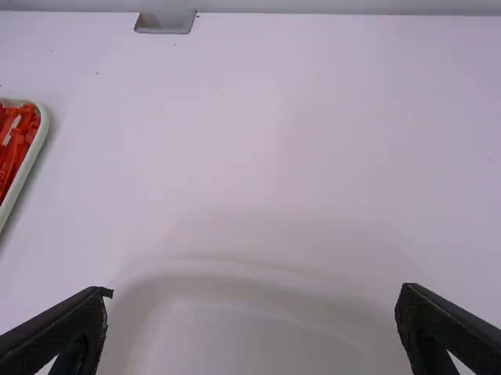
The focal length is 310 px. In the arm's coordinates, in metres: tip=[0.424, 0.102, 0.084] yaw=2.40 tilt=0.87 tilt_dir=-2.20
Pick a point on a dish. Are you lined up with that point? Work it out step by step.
Dish: at (250, 328)
Going straight down, the gripper lands at: (276, 313)
Offset right in the picture ≈ -0.017 m
Offset up in the picture ≈ -0.009 m
Picture right, in the arm's axes = (cos(yaw), sin(yaw)) = (cos(2.40), sin(2.40)) = (-0.737, 0.675)
Picture up, in the arm's axes = (-sin(yaw), cos(yaw)) = (-0.675, -0.737)
Move = offset right × picture right + offset up × picture up = -0.017 × (-0.737, 0.675) + (-0.009) × (-0.675, -0.737) = (0.019, -0.005) m
Target = tip + move = (0.424, 0.102) + (0.019, -0.005) = (0.443, 0.097) m
Length of the move = √(0.019² + (-0.005)²) = 0.01965 m
Lined up (within 0.02 m)? 0.01965 < 0.02, so yes
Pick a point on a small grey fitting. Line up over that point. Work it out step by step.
Small grey fitting: at (164, 21)
Going straight down, the gripper lands at: (276, 313)
Offset right in the picture ≈ -0.114 m
Offset up in the picture ≈ 0.304 m
Picture right, in the arm's axes = (cos(yaw), sin(yaw)) = (cos(2.40), sin(2.40)) = (-0.737, 0.675)
Picture up, in the arm's axes = (-sin(yaw), cos(yaw)) = (-0.675, -0.737)
Move = offset right × picture right + offset up × picture up = -0.114 × (-0.737, 0.675) + 0.304 × (-0.675, -0.737) = (-0.121, -0.301) m
Target = tip + move = (0.424, 0.102) + (-0.121, -0.301) = (0.303, -0.199) m
Length of the move = √((-0.121)² + (-0.301)²) = 0.324 m
Lined up before moving (within 0.02 m)? 0.324 ≥ 0.02, so no
